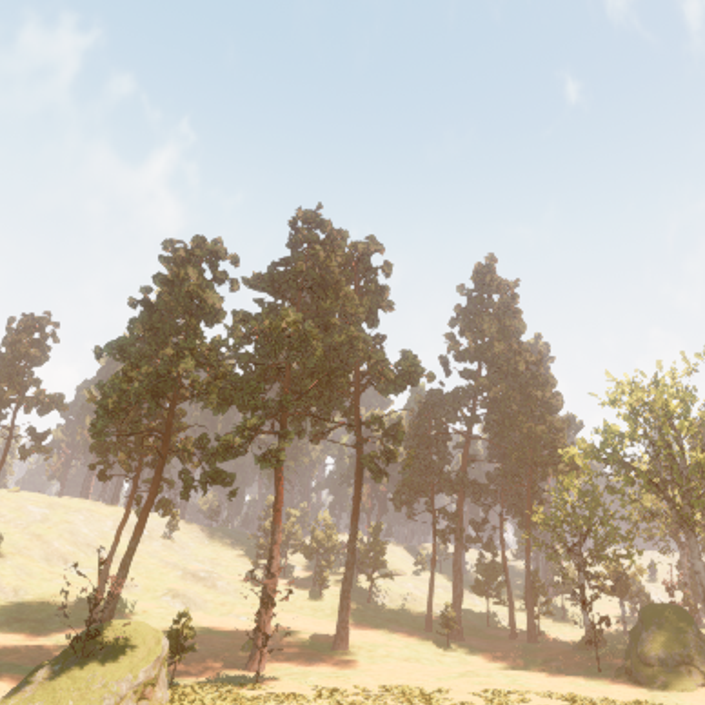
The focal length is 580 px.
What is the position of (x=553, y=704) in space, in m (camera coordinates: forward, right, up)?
(31.02, 10.68, -18.07)

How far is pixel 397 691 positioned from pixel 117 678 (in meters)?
14.3

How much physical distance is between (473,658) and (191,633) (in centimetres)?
2807

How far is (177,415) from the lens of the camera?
57.5m

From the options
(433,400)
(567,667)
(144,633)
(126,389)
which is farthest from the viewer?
(433,400)

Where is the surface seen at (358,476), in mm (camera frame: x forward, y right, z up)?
(52556, 1070, -10541)

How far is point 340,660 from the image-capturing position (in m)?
46.5

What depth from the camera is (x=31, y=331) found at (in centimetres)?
7101

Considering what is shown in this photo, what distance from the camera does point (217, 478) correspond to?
4292cm

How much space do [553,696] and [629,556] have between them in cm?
2018

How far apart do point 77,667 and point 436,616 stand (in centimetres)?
4782

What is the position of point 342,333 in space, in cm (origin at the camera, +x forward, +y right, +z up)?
(5159, -45, 188)

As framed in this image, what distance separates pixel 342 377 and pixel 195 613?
2992 centimetres

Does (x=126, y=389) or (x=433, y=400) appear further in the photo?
(x=433, y=400)

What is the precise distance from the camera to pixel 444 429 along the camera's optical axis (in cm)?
6894

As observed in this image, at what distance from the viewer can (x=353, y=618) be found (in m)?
63.4

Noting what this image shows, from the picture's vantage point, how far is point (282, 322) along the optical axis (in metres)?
44.5

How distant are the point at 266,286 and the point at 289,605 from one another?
3580 centimetres

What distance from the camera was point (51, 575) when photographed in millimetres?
65723

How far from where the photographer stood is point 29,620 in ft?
175

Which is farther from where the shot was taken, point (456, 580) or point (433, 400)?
point (433, 400)

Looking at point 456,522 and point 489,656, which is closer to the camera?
point 489,656

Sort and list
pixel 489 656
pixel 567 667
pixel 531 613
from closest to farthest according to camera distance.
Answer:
pixel 567 667 → pixel 489 656 → pixel 531 613
